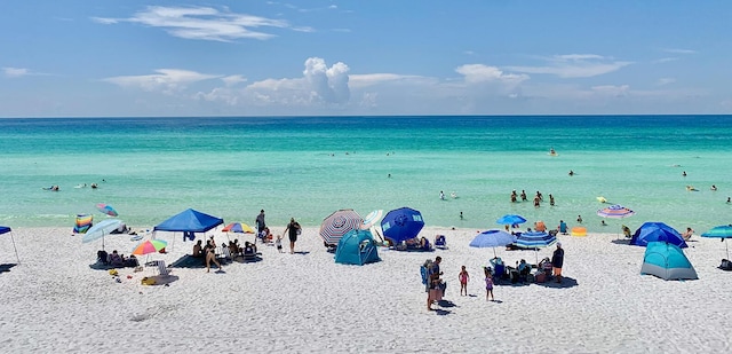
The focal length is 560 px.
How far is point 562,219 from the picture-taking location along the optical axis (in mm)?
28391

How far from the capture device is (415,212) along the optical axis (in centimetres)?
2145

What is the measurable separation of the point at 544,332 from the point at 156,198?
1128 inches

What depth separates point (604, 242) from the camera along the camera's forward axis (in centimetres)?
2244

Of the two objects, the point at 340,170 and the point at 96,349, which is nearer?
the point at 96,349

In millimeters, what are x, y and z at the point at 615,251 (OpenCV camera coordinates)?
(9210, 2740, 20703)

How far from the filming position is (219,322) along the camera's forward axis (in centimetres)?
1355

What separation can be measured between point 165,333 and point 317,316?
11.7ft

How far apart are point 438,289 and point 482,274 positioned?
3956 mm

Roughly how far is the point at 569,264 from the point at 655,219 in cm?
1204

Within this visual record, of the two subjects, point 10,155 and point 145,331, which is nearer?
point 145,331

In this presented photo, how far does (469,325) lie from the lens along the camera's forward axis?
521 inches

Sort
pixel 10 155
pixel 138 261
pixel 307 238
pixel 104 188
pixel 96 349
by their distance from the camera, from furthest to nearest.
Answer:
1. pixel 10 155
2. pixel 104 188
3. pixel 307 238
4. pixel 138 261
5. pixel 96 349

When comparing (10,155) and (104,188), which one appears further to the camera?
(10,155)

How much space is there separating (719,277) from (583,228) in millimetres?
7502

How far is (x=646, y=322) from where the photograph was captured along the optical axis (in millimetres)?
13312

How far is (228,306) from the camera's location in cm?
1473

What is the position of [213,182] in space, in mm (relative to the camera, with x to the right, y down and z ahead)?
(-11679, 437, 42969)

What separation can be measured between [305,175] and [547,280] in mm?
32377

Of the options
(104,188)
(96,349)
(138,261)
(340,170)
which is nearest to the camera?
(96,349)

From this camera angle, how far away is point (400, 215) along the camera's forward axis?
21.0 m

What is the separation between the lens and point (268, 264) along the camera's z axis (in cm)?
1920

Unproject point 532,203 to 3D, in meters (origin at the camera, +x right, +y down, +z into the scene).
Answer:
(9.73, 1.54, 32.84)
